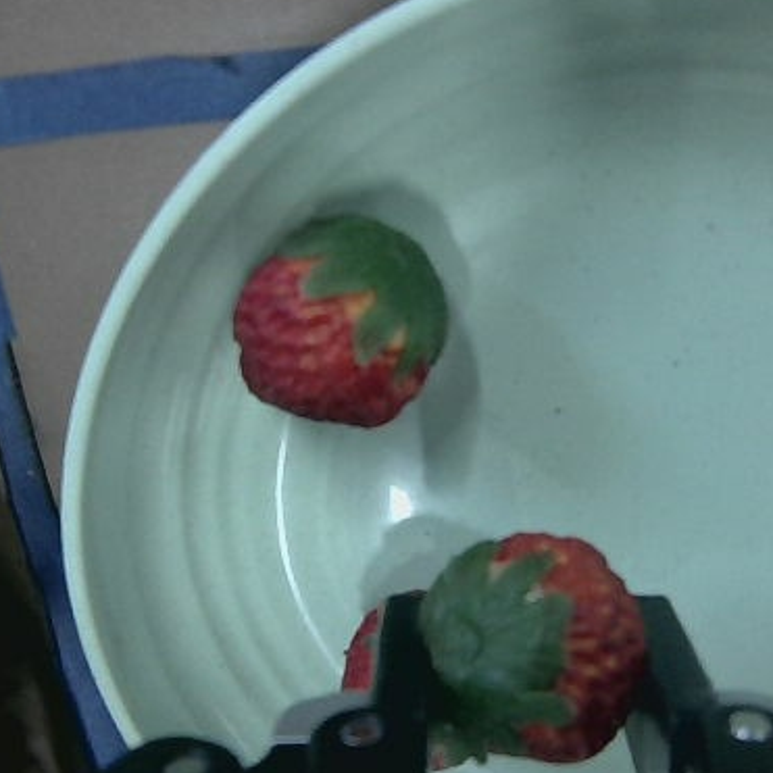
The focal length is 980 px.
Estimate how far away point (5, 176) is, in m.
0.159
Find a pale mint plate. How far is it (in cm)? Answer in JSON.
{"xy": [757, 190], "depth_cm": 15.4}
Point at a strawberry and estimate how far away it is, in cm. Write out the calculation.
Position in the image: (344, 313)
Edge pixels: (294, 413), (387, 228)
Size in the image = √((387 − 294)² + (413 − 228)²) = 207 px
Real size ≈ 3.1 cm
Distance = focal length × real size ÷ size in the image = 980 × 3.1 ÷ 207 = 14.7 cm
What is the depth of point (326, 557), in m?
0.181
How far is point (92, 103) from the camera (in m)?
0.154
